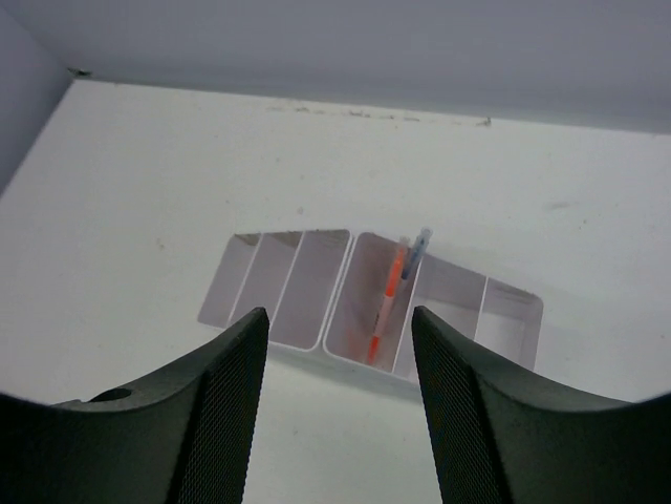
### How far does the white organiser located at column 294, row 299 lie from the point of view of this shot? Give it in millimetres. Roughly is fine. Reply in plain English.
The camera is 317 millimetres from the white organiser located at column 294, row 299.

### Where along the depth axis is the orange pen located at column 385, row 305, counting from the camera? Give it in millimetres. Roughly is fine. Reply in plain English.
312 millimetres from the camera.

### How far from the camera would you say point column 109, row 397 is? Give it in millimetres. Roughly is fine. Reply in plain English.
The camera is 75 millimetres from point column 109, row 397.

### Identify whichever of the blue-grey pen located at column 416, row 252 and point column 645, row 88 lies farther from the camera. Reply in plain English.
Probably point column 645, row 88.

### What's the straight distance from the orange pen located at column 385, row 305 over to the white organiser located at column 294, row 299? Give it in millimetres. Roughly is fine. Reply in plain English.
Looks like 70 millimetres.

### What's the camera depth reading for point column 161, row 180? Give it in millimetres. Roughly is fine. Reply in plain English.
Around 549 millimetres.

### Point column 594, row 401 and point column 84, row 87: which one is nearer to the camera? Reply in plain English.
Should be point column 594, row 401.

